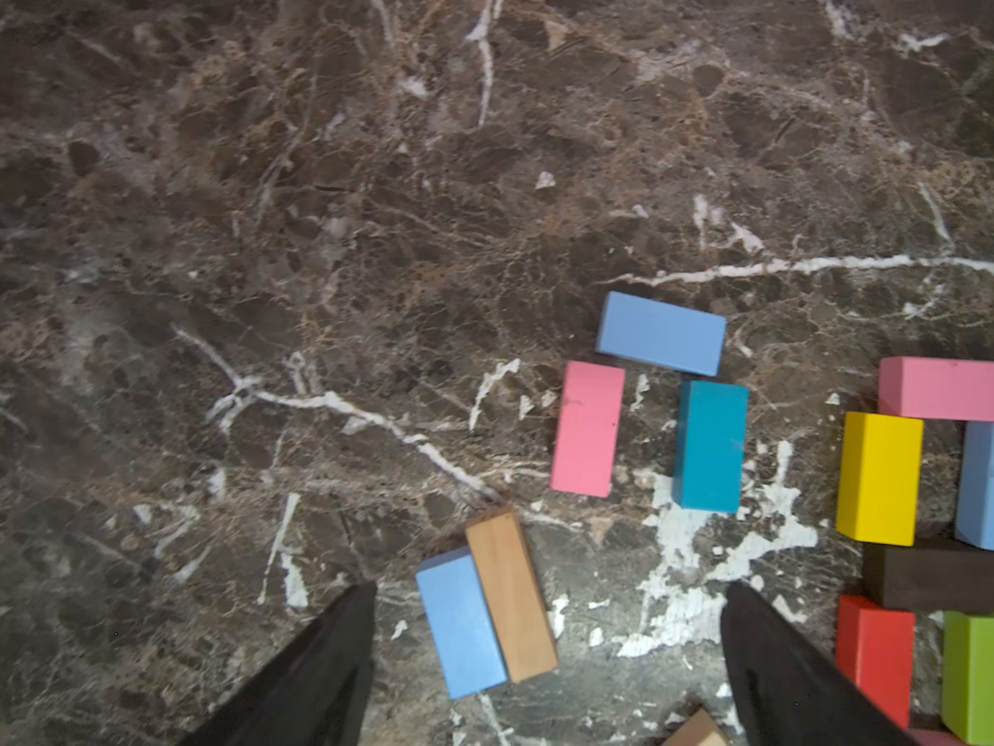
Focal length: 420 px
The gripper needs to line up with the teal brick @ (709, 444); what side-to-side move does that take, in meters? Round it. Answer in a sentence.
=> The lateral move that lines the hand up with the teal brick @ (709, 444) is 0.08 meters to the right.
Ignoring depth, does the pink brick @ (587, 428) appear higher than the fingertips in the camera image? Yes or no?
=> Yes.
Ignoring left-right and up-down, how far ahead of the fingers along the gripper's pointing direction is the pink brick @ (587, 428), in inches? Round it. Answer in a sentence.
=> Projected onto the approach axis, the distance from the fingertips to the pink brick @ (587, 428) comes to 4 inches.
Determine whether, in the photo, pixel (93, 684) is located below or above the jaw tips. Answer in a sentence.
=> Pixel (93, 684) appears below the jaw tips in the photo.
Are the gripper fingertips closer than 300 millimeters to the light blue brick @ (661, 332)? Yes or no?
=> Yes
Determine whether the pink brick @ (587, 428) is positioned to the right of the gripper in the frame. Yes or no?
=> Yes
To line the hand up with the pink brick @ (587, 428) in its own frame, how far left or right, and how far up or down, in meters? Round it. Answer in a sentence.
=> The alignment correction needed for the pink brick @ (587, 428) in the end effector's frame is 0.02 meters to the right and 0.03 meters down.
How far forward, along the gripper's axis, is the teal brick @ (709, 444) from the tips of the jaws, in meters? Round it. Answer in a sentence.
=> Moving straight along its axis, the tool tip reaches the level of the teal brick @ (709, 444) after 0.11 meters.
